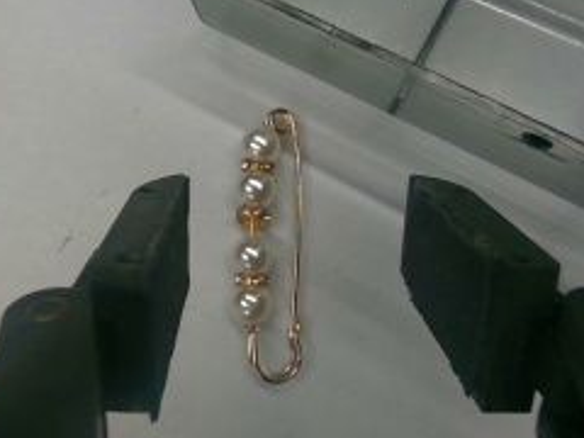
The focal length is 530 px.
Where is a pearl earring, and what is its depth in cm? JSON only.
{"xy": [264, 147], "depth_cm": 15.5}
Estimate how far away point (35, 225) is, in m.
0.16
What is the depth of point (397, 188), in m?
0.15
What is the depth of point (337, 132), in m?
0.16
